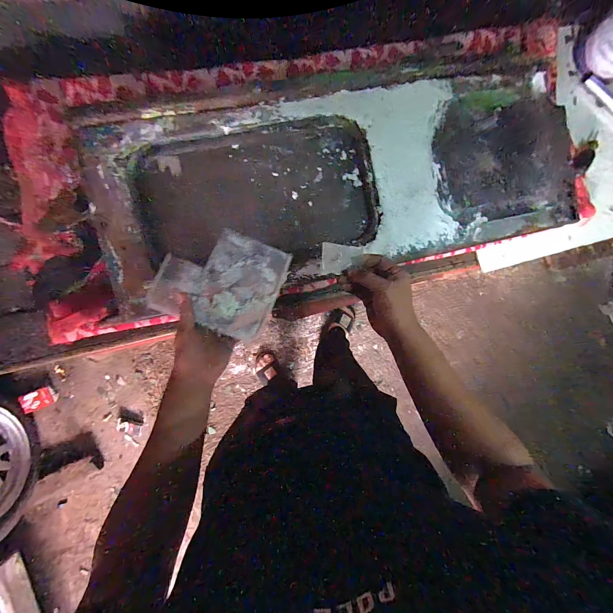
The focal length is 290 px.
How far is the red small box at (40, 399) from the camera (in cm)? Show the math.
Edge pixels: (21, 408), (57, 393)
True size ≈ 17.1 cm
Size in pixels = √((57 - 21)² + (408 - 393)²) = 39 px
Distance = focal length · true size / size in pixels = 290 · 17.1 / 39 = 127.2 cm
